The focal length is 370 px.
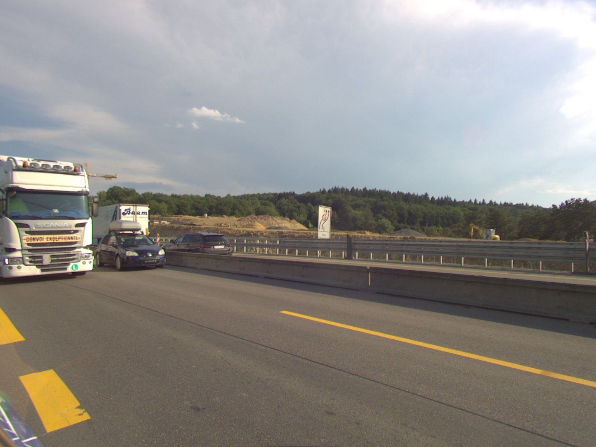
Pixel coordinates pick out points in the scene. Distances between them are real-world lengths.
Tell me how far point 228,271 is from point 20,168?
7.03m

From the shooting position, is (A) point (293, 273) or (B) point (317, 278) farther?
(A) point (293, 273)

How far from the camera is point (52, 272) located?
37.8 feet

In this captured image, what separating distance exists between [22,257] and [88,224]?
204cm

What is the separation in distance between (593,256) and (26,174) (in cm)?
1882

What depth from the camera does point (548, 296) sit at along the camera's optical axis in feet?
20.4

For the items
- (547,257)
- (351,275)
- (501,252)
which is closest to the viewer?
(351,275)

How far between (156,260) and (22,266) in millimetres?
4917

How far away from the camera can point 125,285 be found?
1029cm

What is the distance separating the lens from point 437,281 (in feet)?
25.0

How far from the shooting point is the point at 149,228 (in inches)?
1269

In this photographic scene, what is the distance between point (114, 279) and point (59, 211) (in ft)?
10.7

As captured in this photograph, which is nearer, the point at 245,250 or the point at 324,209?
the point at 245,250

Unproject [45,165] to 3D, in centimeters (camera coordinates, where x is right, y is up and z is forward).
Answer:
(-817, 184, 1193)

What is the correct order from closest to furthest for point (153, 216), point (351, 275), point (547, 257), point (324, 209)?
point (351, 275) → point (547, 257) → point (324, 209) → point (153, 216)

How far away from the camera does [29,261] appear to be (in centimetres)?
1101

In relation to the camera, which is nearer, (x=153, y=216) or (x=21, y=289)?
(x=21, y=289)

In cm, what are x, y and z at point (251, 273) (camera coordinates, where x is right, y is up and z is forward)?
(-150, -160, 1208)

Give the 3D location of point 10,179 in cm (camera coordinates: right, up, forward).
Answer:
(-850, 125, 1088)

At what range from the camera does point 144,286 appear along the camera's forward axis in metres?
10.2

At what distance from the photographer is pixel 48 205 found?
13.2m

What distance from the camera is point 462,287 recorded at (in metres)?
7.22

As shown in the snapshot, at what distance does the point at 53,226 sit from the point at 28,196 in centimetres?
236
